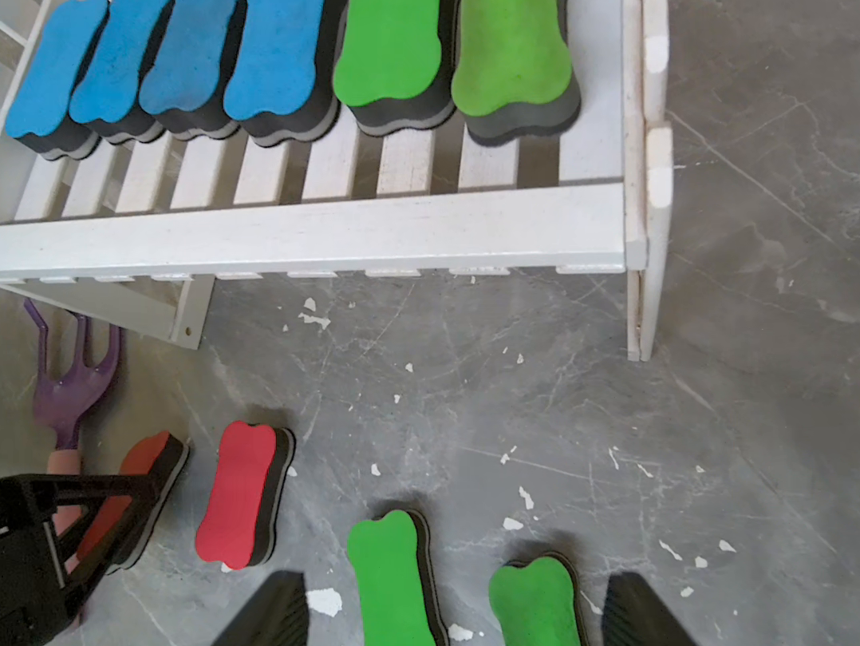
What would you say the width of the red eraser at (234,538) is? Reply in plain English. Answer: I'd estimate 1.5in.
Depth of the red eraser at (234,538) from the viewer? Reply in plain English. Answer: About 11.6in from the camera.
